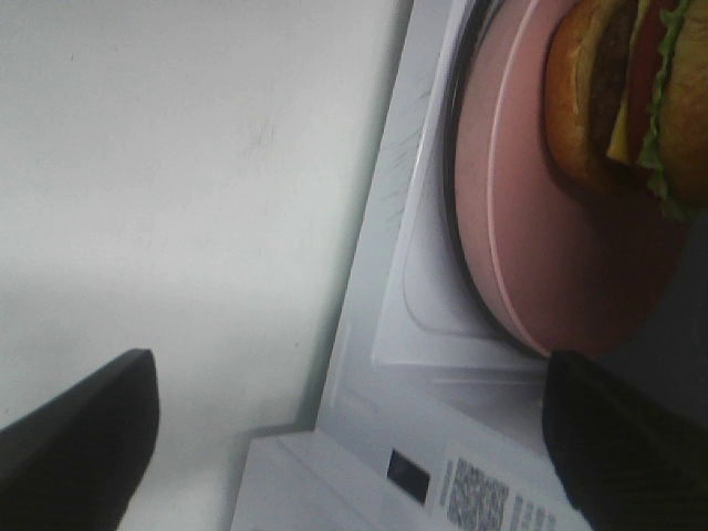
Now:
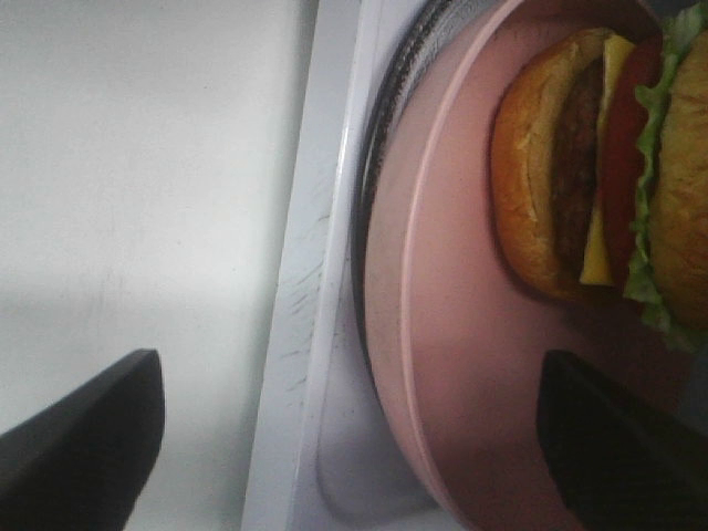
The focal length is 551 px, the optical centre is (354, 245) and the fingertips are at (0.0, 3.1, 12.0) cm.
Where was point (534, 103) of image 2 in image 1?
[585, 24]
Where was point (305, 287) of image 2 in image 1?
[406, 146]
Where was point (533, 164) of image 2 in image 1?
[580, 69]
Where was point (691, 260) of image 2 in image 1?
[686, 136]
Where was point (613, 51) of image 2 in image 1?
out of view
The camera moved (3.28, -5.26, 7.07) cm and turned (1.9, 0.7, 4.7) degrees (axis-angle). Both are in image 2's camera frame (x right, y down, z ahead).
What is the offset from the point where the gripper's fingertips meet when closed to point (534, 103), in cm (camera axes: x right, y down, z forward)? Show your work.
Match in image 1: (585, 24)
Lens distortion: small
Corrected for the turn = (585, 24) rotated by (-1.9, -0.7, -4.7) degrees = (556, 28)
Shift in y = 28 - 103 = -75 px
Pixels from centre = 28 - 245 = -217 px
Depth = (focal length × move down - pixels from centre × move ahead) / shift = (551 × (-5.26) - (-217) × 7.07) / (-75) = (-2898.26 - (-1534.19)) / (-75) = -1364.07 / (-75) = 18.2 cm
Right of the camera = (x - centre x) × depth / focal length = (534 - 354) × 18.2 / 551 = 5.9 cm
Down from the camera = (y - centre y) × depth / focal length = (103 - 245) × 18.2 / 551 = -4.7 cm
From the fingertips = (right, down, depth) - fingertips = (5.9, -4.7, 18.2) - (0.0, 3.1, 12.0) = (5.9, -7.8, 6.2) cm
Would the fingertips close on that exact spot? no
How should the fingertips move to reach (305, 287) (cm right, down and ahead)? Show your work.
Match in image 1: (406, 146)
Lens distortion: small
Corrected for the turn = (406, 146) rotated by (-1.9, -0.7, -4.7) degrees = (391, 161)
Shift in y = 161 - 287 = -126 px
Pixels from centre = 161 - 245 = -84 px
Depth = (focal length × move down - pixels from centre × move ahead) / shift = (551 × (-5.26) - (-84) × 7.07) / (-126) = (-2898.26 - (-593.88)) / (-126) = -2304.38 / (-126) = 18.3 cm
Right of the camera = (x - centre x) × depth / focal length = (305 - 354) × 18.3 / 551 = -1.6 cm
Down from the camera = (y - centre y) × depth / focal length = (287 - 245) × 18.3 / 551 = 1.4 cm
From the fingertips = (right, down, depth) - fingertips = (-1.6, 1.4, 18.3) - (0.0, 3.1, 12.0) = (-1.6, -1.7, 6.3) cm
Would the fingertips close on that exact spot? no
